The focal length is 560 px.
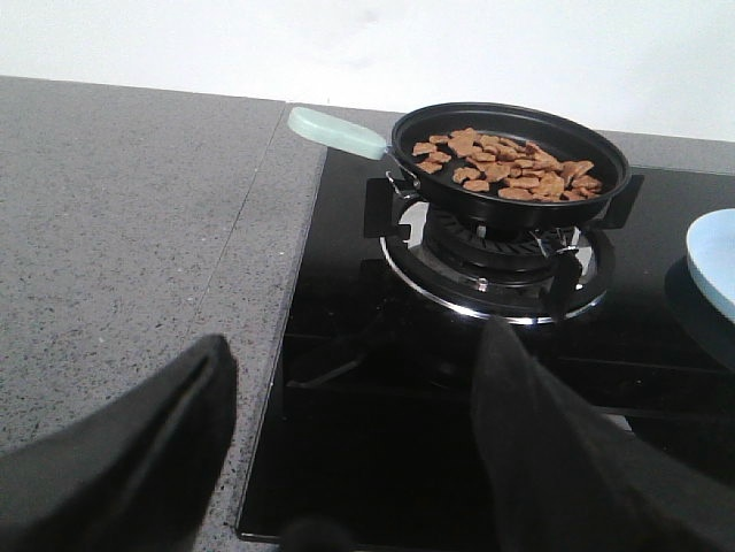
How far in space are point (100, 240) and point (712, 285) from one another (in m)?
0.444

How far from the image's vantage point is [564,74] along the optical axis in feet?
2.080

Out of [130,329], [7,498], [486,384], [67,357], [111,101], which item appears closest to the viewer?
[7,498]

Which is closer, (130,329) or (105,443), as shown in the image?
(105,443)

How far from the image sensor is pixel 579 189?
0.393 metres

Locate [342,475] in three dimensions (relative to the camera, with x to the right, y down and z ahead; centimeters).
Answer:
(-1.3, 11.1, 28.0)

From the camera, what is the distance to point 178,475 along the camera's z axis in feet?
0.285

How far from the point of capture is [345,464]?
285 mm

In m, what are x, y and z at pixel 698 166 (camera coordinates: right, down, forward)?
(0.355, -0.091, 0.611)

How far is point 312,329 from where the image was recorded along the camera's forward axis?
360mm

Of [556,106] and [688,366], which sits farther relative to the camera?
[556,106]

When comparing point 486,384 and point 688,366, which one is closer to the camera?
point 486,384

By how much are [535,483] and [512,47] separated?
603 millimetres

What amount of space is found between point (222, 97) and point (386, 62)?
195 millimetres

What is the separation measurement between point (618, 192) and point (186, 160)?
375 millimetres

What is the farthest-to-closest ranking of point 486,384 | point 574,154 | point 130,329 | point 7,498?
point 574,154, point 130,329, point 486,384, point 7,498

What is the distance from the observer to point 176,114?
610 millimetres

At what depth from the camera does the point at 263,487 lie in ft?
0.893

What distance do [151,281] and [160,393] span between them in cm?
32.6

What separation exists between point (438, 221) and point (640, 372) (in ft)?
0.536

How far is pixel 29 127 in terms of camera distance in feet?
1.836

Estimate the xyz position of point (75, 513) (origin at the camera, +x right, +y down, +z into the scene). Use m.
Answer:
(-0.032, 0.029, 0.063)

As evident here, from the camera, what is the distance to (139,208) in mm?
461
